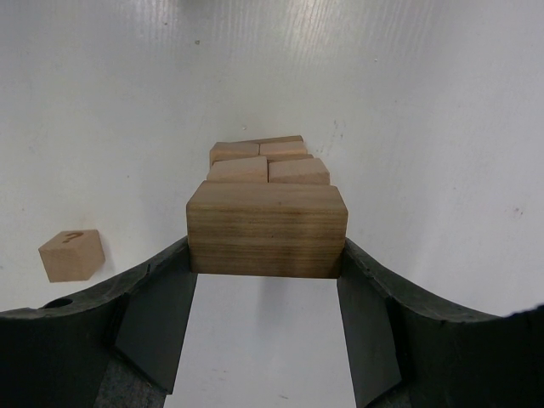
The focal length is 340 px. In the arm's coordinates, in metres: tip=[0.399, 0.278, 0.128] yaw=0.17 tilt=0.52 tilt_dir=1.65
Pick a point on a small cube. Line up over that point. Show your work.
Small cube: pixel (240, 170)
Spot straight below the gripper: (266, 243)
Gap right in the picture ~ -0.013 m
Gap up in the picture ~ 0.026 m
Picture right, in the arm's axes = (cos(yaw), sin(yaw)) = (cos(0.17), sin(0.17)) = (0.986, 0.169)
Picture up, in the arm's axes = (-sin(yaw), cos(yaw)) = (-0.169, 0.986)
Move = gap right * picture right + gap up * picture up = -0.013 * (0.986, 0.169) + 0.026 * (-0.169, 0.986) = (-0.017, 0.023) m
Goal = tip + move = (0.399, 0.278) + (-0.017, 0.023) = (0.382, 0.301) m
Distance to move = sqrt((-0.017)**2 + 0.023**2) = 0.029 m
Lined up before the move (within 0.02 m)? 0.029 >= 0.02, so no
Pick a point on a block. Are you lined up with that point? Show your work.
Block: pixel (72, 255)
Spot straight below the gripper: (266, 243)
Gap right in the picture ~ -0.142 m
Gap up in the picture ~ -0.052 m
Picture right, in the arm's axes = (cos(yaw), sin(yaw)) = (cos(0.17), sin(0.17)) = (0.986, 0.169)
Picture up, in the arm's axes = (-sin(yaw), cos(yaw)) = (-0.169, 0.986)
Move = gap right * picture right + gap up * picture up = -0.142 * (0.986, 0.169) + (-0.052) * (-0.169, 0.986) = (-0.131, -0.075) m
Goal = tip + move = (0.399, 0.278) + (-0.131, -0.075) = (0.268, 0.203) m
Distance to move = sqrt((-0.131)**2 + (-0.075)**2) = 0.151 m
Lined up (within 0.02 m)? 0.151 >= 0.02, so no
